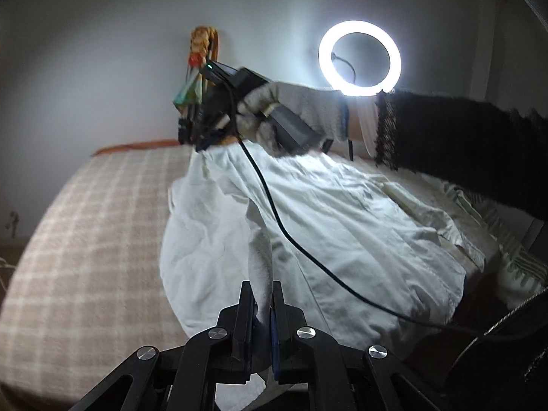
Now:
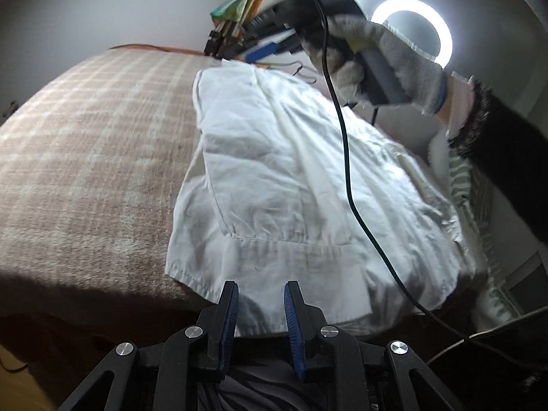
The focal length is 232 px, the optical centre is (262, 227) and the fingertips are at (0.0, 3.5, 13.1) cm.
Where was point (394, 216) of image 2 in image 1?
[387, 261]
